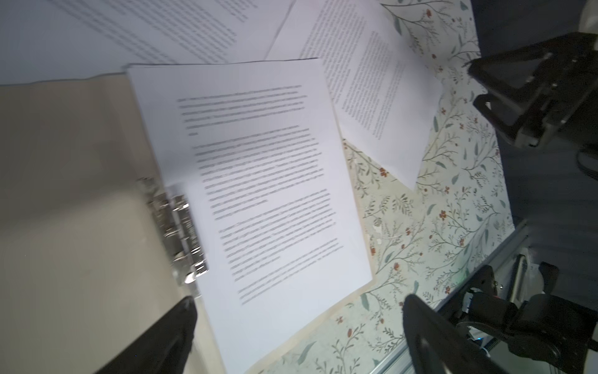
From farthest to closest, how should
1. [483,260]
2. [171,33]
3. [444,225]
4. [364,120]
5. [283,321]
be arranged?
1. [483,260]
2. [444,225]
3. [364,120]
4. [283,321]
5. [171,33]

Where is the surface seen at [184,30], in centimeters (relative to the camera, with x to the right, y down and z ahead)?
(-11.6, -14.8, 21.2)

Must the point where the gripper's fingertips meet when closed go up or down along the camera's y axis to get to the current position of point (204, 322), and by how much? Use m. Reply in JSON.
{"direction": "down", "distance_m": 0.076}

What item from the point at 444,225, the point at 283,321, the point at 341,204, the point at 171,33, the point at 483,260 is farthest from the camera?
the point at 483,260

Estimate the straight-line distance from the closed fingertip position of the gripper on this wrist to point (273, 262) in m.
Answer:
0.155

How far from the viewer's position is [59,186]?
0.169m

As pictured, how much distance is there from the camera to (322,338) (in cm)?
26.9

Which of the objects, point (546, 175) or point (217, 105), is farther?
point (546, 175)

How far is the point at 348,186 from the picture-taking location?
0.962ft

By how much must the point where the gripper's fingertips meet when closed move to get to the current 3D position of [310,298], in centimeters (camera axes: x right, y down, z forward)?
(1.5, 8.0, 16.9)

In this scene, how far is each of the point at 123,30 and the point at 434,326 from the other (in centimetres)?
29.8

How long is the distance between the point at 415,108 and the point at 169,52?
366 millimetres

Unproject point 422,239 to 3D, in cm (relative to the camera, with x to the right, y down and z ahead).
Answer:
(21.1, 8.4, 36.0)

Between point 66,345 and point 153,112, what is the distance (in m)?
0.192

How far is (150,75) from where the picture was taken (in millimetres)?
198

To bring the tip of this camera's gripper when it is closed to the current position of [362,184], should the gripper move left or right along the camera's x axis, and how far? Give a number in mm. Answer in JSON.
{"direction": "right", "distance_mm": 93}

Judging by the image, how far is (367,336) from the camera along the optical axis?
30.2cm

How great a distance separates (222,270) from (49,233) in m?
0.137

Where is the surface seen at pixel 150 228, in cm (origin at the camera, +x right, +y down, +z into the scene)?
(-13.7, 3.6, 19.3)

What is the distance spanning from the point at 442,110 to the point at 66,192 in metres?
0.534

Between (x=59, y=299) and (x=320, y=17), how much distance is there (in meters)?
0.388

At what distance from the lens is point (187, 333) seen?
0.288 ft

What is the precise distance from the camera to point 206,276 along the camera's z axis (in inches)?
8.34

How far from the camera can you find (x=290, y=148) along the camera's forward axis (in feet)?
0.843

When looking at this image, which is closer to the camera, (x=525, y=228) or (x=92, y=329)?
(x=92, y=329)

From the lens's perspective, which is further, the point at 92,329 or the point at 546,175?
the point at 546,175

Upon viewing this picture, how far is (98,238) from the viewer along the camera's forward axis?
17.8cm
